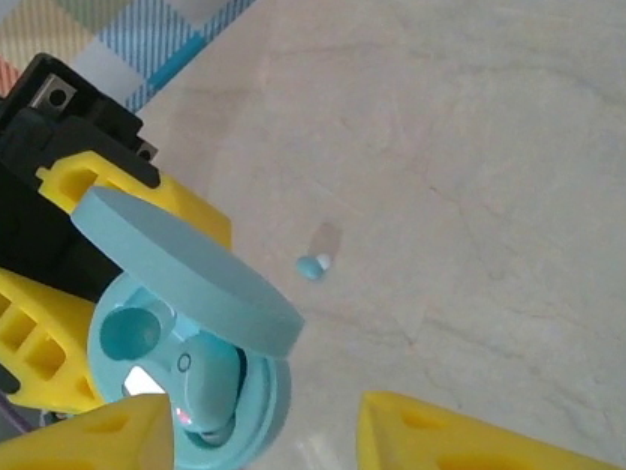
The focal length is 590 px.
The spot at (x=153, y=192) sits 16.1 centimeters from the camera.
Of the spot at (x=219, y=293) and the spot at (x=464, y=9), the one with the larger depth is the spot at (x=464, y=9).
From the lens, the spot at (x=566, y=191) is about 39.3 centimeters away.
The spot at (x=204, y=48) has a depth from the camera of 65.8 centimeters.
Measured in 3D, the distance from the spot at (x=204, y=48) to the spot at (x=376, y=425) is 63.7 centimeters.
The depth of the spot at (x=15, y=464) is 6.8 centimeters.
